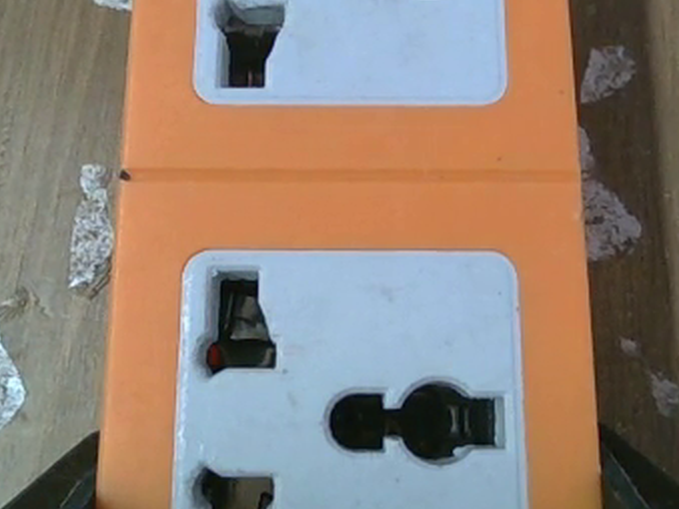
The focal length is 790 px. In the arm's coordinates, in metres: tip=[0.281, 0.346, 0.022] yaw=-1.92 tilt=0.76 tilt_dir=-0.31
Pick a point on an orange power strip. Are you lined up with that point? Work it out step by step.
Orange power strip: at (347, 489)
Spot straight below the gripper: (347, 472)
Error right in the image ~ 0.001 m
Error up in the image ~ -0.001 m
Image right, in the arm's axes = (cos(yaw), sin(yaw)) = (cos(-1.92), sin(-1.92)) = (-0.342, -0.940)
Image up, in the arm's axes = (-sin(yaw), cos(yaw)) = (0.940, -0.342)
Move = error right * image right + error up * image up = 0.001 * (-0.342, -0.940) + (-0.001) * (0.940, -0.342) = (-0.001, -0.001) m
New position = tip + move = (0.281, 0.346) + (-0.001, -0.001) = (0.280, 0.345) m
Length of the move = sqrt((-0.001)**2 + (-0.001)**2) = 0.001 m
Lined up (within 0.02 m)? 0.001 < 0.02, so yes
